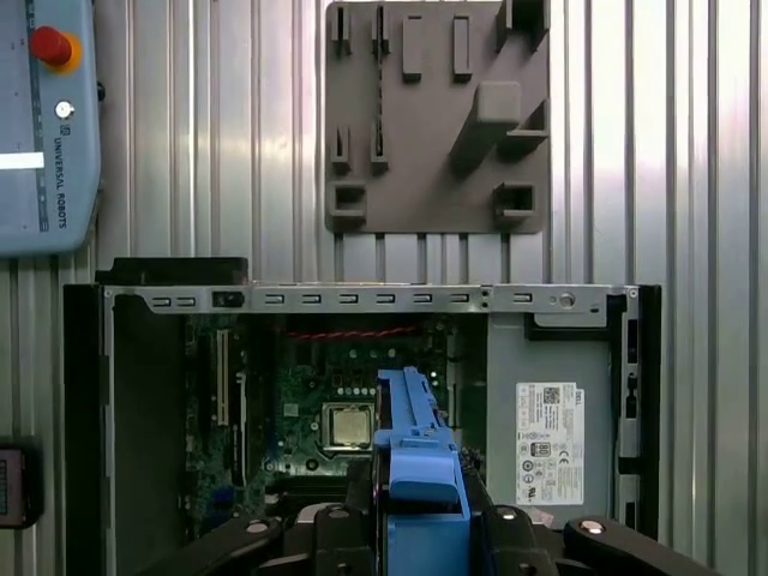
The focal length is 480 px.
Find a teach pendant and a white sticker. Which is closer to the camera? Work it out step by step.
Teach pendant: pixel (42, 120), depth ≈ 41.4 cm
White sticker: pixel (546, 427), depth ≈ 29.7 cm
Comparison: 29.7 < 41.4
Answer: white sticker
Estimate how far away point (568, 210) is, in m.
0.450
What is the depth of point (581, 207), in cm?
45.0
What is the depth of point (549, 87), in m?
0.448
